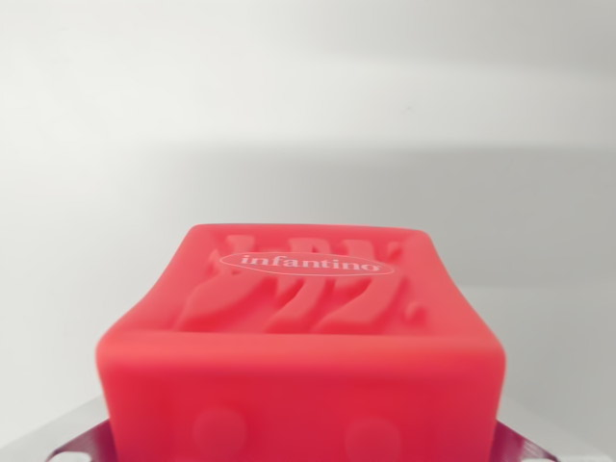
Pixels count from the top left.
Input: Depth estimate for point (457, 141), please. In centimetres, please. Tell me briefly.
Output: In camera coordinates, point (457, 141) has a depth of 19.1 cm.
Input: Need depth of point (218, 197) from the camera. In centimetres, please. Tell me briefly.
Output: The z-distance from the camera to point (218, 197) is 19.8 cm.
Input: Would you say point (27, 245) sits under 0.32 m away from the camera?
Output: Yes.
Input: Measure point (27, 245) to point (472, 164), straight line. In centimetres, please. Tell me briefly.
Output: Taking depth into account, point (27, 245) and point (472, 164) are 18.5 cm apart.
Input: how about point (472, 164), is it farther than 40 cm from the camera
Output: No.
